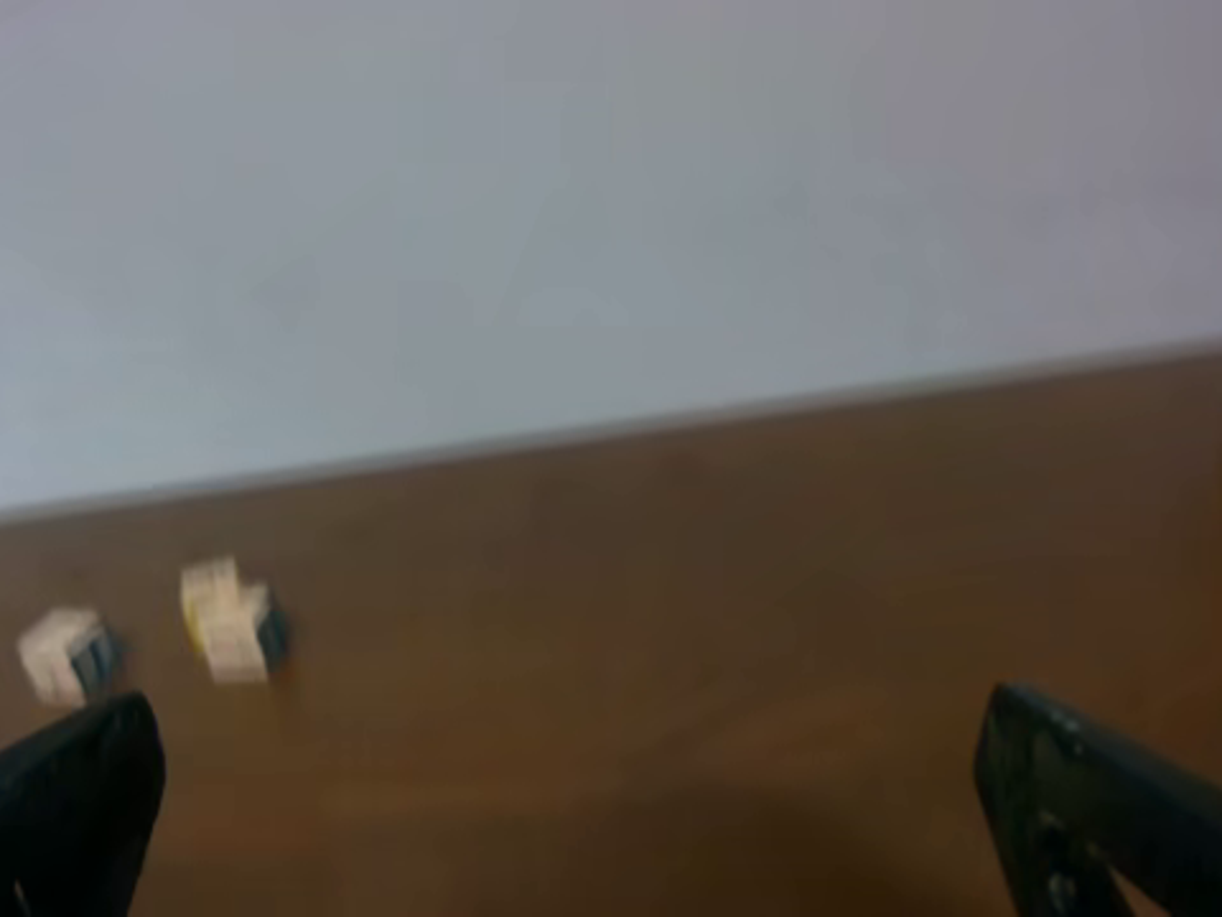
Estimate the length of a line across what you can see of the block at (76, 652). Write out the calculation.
Real size ≈ 4.4 cm
Edge pixels: (30, 678), (108, 634)
Apparent size = sqrt((108 - 30)^2 + (678 - 634)^2) = 90 px
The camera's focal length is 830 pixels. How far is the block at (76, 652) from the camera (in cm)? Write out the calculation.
Depth = focal length * real size / apparent size = 830 * 4.4 / 90 = 40.6 cm
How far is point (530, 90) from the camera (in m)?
0.536
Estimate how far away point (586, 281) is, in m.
0.590
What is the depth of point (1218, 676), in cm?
33.7
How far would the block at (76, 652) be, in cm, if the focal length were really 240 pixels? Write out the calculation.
Depth = focal length * real size / apparent size = 240 * 4.4 / 90 = 11.7 cm
